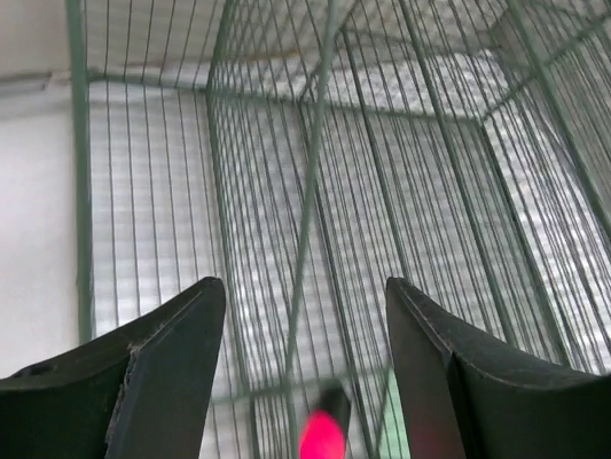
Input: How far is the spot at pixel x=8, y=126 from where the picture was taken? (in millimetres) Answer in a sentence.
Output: It's roughly 303 millimeters from the lens.
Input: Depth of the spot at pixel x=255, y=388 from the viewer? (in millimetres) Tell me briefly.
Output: Close to 289 millimeters.
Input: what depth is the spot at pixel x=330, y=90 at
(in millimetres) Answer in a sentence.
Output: The depth is 423 millimeters.
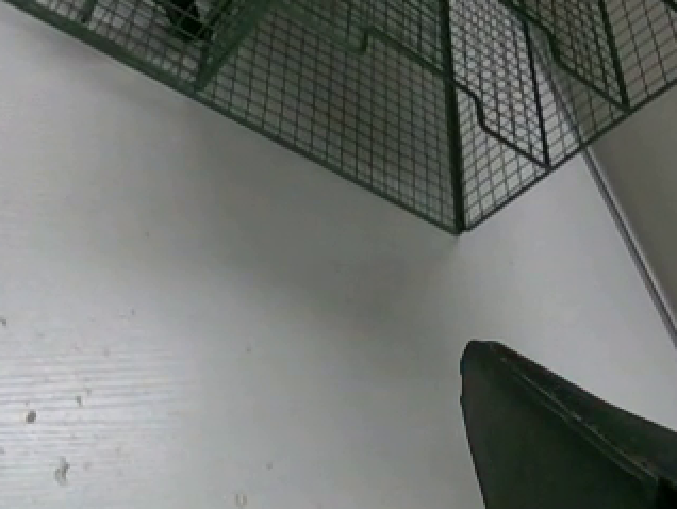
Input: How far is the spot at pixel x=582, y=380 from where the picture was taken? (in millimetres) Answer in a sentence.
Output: It's roughly 626 millimeters from the lens.
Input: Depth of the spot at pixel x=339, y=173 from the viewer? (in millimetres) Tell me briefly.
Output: Close to 569 millimeters.
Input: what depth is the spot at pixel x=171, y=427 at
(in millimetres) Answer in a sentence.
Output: The depth is 390 millimeters.
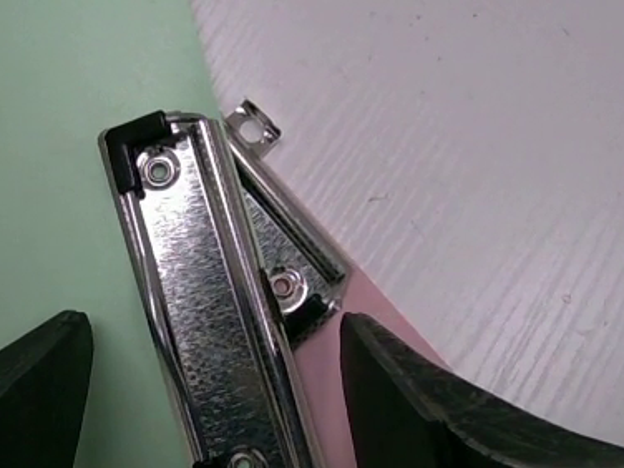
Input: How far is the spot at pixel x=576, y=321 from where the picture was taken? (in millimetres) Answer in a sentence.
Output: It's roughly 168 millimeters from the lens.
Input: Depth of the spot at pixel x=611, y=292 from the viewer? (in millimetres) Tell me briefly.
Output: Close to 171 millimeters.
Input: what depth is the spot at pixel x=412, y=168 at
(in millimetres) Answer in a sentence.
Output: The depth is 170 millimeters.
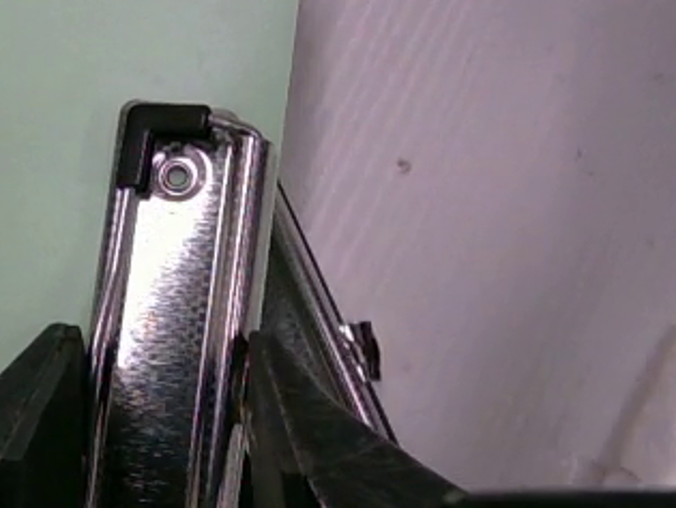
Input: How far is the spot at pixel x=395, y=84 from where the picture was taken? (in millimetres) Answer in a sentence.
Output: It's roughly 198 millimeters from the lens.
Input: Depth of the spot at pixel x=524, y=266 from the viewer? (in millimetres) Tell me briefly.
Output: Close to 199 millimeters.
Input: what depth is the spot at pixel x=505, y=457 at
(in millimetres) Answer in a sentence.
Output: The depth is 193 millimeters.
